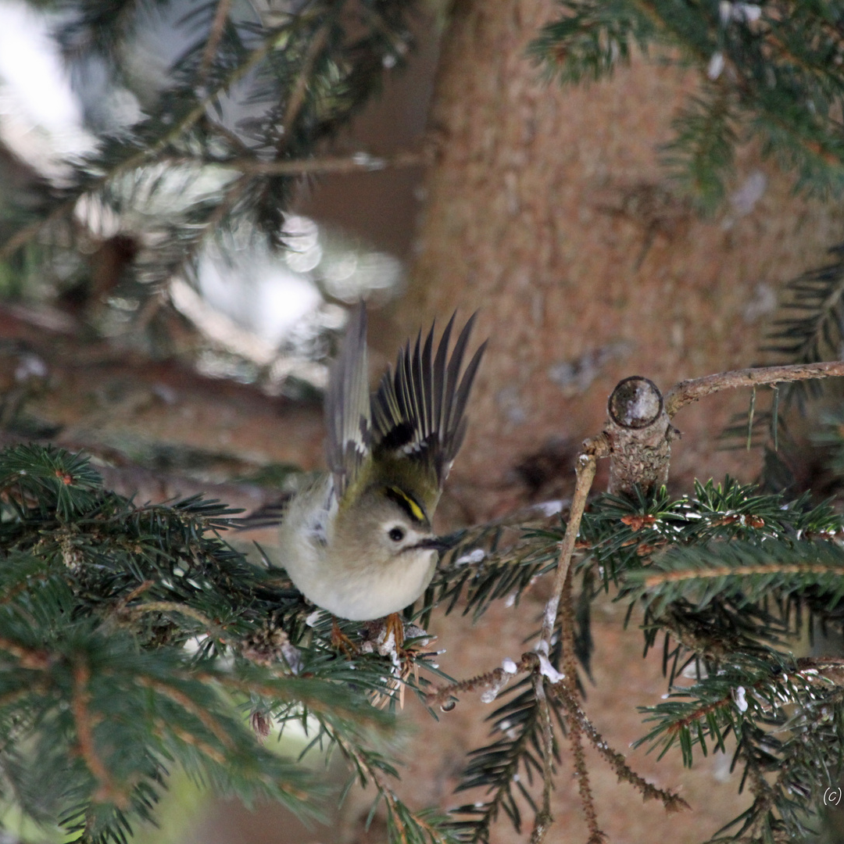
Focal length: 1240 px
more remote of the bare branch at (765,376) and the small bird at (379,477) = The small bird.
